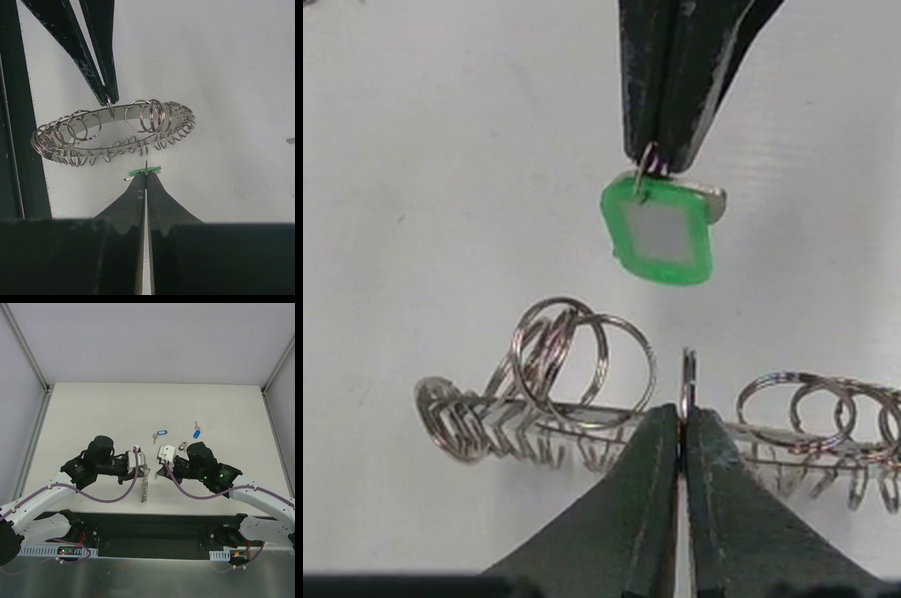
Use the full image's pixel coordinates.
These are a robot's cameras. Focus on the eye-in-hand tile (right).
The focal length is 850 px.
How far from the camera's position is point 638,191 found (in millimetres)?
170

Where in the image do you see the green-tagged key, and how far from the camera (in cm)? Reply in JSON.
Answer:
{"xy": [655, 232], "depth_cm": 17.8}

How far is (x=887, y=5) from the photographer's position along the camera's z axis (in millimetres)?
328

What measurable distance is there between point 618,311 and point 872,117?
0.121 meters

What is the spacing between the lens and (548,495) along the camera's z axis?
0.994ft

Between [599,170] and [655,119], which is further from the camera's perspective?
[599,170]

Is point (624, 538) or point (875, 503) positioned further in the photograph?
point (875, 503)

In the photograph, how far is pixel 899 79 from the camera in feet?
1.048

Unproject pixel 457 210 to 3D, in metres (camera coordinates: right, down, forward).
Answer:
(-0.055, -0.033, 0.335)

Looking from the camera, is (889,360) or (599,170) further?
(599,170)

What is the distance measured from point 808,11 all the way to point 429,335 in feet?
0.633

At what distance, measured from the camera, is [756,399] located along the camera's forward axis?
0.300m

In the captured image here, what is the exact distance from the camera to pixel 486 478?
30.8cm

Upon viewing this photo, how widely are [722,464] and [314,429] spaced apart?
24.4 centimetres

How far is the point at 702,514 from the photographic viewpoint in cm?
9.5

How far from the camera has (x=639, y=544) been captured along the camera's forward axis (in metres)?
0.087

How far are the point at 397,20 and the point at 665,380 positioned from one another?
0.186m

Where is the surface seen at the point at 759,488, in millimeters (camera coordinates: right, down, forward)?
(20, 24, 105)
